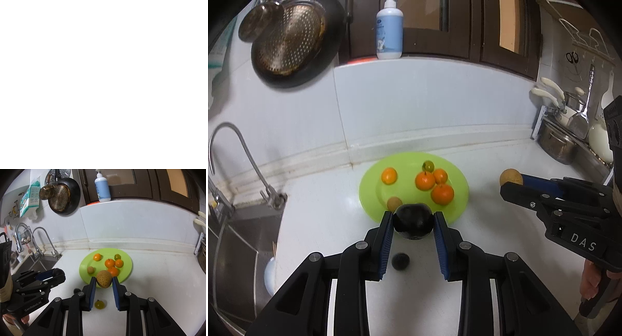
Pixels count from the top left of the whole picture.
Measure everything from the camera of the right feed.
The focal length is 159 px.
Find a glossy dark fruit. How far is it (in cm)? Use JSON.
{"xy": [413, 221], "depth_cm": 10.5}
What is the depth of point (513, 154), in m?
0.439
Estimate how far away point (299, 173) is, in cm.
35.2
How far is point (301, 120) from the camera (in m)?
0.285
